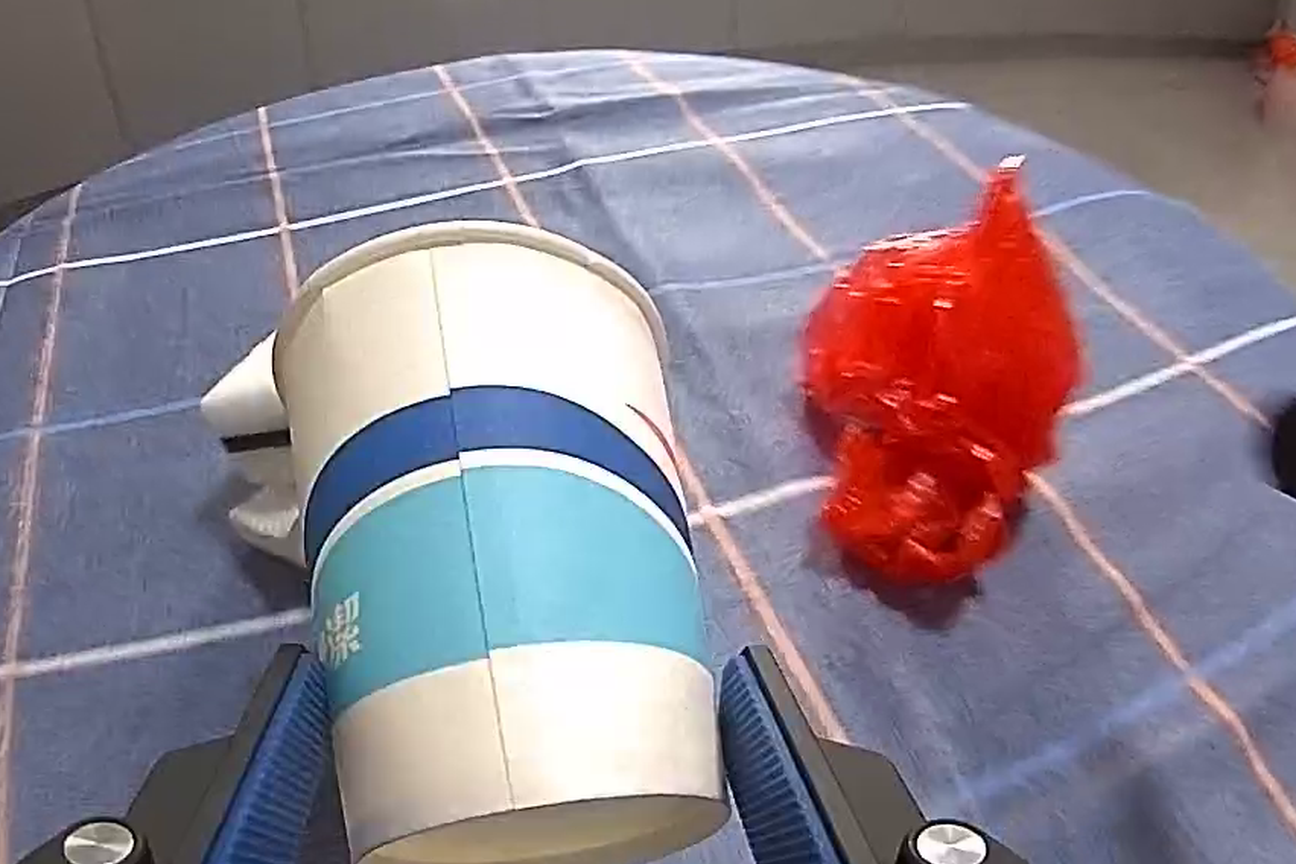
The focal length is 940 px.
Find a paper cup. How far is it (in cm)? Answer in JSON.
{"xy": [470, 379], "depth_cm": 12.6}
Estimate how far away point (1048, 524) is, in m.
0.214
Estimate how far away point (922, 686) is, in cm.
18.6
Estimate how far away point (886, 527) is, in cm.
20.0
